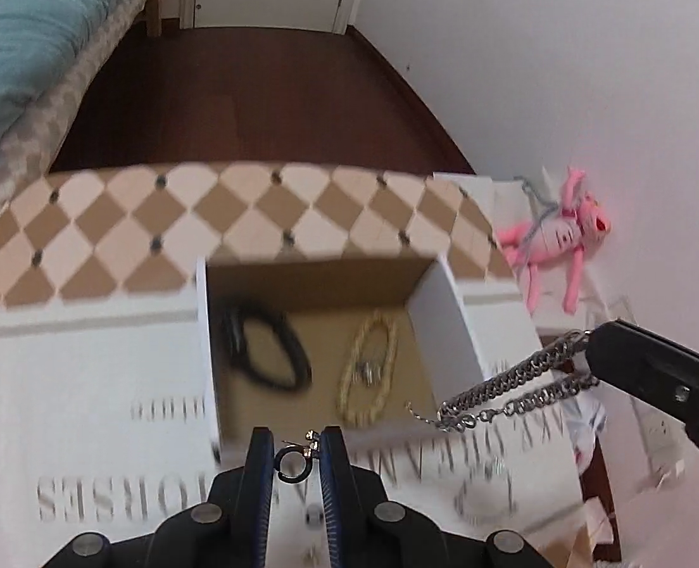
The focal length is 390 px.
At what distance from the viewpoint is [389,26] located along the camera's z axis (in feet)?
5.252

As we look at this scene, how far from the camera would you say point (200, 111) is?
1.203 m

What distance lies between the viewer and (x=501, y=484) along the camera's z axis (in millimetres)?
279

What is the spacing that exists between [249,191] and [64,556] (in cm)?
37.1

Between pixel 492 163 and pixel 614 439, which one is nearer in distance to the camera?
pixel 614 439

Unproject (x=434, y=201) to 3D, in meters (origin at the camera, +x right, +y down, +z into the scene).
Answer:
(0.103, -0.100, 0.455)

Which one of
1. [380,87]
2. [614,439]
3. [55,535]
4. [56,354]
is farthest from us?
[380,87]

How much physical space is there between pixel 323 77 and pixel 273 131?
55.1 centimetres

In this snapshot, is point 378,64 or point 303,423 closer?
point 303,423

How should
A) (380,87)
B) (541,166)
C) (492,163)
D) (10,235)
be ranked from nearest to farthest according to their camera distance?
(10,235)
(541,166)
(492,163)
(380,87)

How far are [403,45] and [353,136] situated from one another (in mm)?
661

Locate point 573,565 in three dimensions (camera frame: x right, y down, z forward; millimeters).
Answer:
(225, 247, 248)

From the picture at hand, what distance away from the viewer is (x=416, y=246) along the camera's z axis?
40.1 cm

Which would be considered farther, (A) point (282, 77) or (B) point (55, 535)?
(A) point (282, 77)

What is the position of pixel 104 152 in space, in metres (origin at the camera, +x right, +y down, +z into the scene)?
(-0.732, -0.436, 0.983)

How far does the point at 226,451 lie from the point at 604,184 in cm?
94.9

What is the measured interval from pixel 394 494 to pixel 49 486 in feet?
0.830

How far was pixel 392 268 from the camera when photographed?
0.300 metres

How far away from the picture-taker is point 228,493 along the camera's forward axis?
0.087 metres

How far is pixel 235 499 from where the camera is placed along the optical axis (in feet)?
0.276

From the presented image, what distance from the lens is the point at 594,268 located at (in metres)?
0.816

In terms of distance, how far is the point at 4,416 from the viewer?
0.193m

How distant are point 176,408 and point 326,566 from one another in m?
0.155
